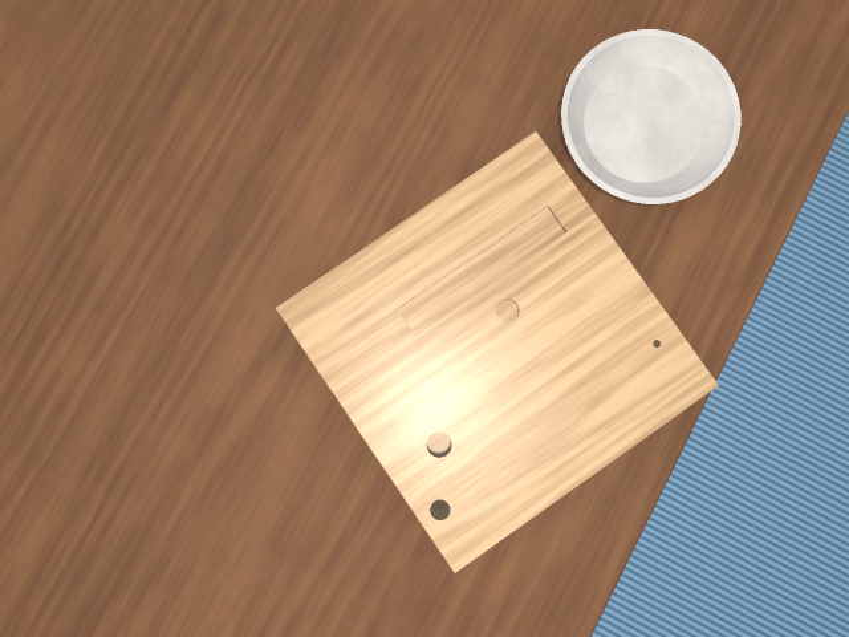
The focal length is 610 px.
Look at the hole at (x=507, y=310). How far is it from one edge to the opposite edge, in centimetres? 1.5
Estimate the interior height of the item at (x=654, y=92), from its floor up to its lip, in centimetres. 1.5
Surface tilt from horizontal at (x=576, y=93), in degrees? 43
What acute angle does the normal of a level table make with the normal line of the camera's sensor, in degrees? 4
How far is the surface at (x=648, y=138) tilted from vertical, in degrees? 90
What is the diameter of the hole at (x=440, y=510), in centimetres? 1.3
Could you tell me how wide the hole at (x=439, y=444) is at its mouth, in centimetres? 1.6
